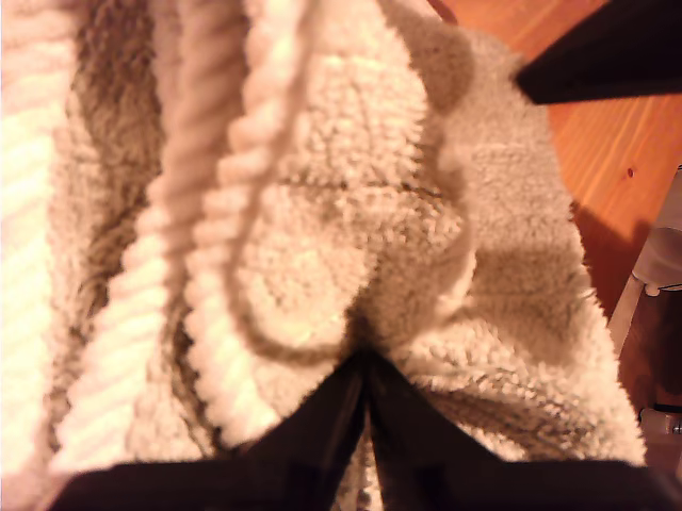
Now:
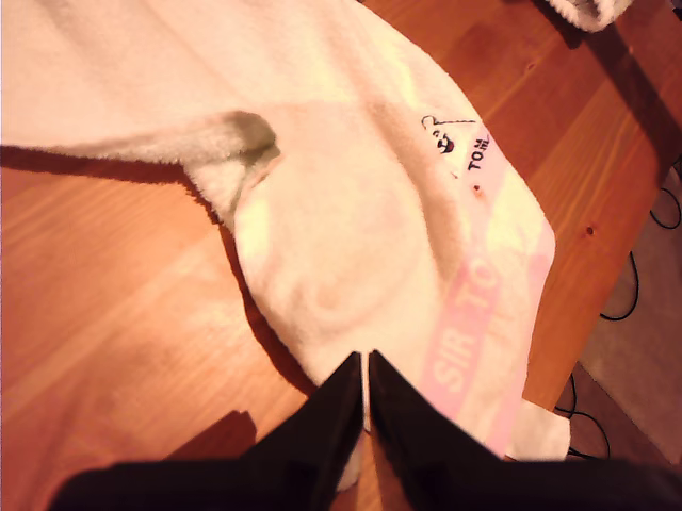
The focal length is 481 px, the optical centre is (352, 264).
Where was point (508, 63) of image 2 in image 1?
out of view
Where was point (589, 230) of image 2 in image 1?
[630, 172]
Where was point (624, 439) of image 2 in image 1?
hidden
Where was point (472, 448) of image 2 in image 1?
on the gripper
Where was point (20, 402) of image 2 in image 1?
out of view
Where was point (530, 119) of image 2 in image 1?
hidden
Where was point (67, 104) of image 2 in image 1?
out of view
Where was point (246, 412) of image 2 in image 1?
hidden
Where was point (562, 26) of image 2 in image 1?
out of view
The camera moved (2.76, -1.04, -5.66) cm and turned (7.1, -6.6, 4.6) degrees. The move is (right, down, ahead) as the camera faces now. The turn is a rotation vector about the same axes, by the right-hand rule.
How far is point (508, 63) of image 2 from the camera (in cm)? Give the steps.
Same point in image 1: out of view, so can't triangulate
Depth ~ 31.5 cm
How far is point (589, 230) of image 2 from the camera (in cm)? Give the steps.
Same point in image 1: (630, 172)
Lens distortion: small
Without the rotation = (630, 172) rotated by (-7.1, 6.6, -4.6) degrees = (696, 203)
Shift in x = 696 - 589 = 107 px
Pixels from centre = 696 - 352 = 344 px
Depth = (focal length * move right - pixels from centre * move ahead) / shift = (481 * 2.76 - 344 * (-5.66)) / 107 = (1327.56 - (-1947.04)) / 107 = 3274.6 / 107 = 30.6 cm
